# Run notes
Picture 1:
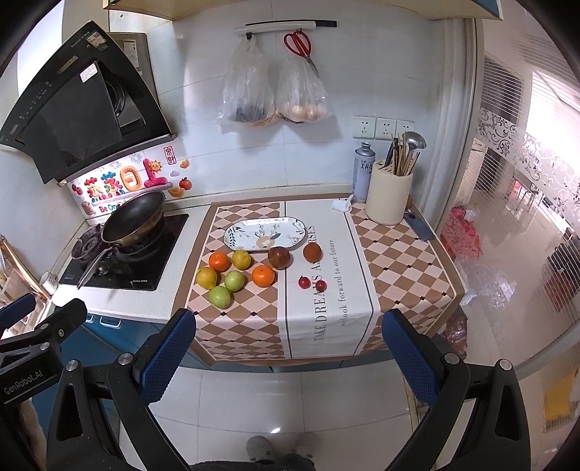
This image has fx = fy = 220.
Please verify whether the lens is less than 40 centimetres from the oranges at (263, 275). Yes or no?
no
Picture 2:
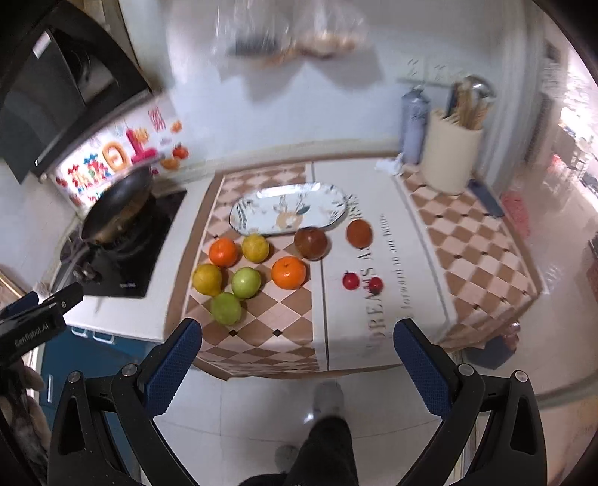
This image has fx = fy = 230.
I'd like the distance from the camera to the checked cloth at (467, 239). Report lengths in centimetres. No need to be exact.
43
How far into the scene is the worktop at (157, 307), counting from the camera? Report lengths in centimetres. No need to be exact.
44
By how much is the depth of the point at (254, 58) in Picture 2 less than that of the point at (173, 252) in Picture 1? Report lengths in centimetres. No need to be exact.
35
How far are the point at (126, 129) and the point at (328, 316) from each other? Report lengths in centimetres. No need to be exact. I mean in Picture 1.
92
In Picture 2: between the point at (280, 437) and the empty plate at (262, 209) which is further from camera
point at (280, 437)
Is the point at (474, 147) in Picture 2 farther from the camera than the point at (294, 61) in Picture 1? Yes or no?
no
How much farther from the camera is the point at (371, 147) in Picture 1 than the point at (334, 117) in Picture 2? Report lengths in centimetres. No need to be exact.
19
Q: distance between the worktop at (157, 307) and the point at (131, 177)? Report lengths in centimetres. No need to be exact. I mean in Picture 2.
46
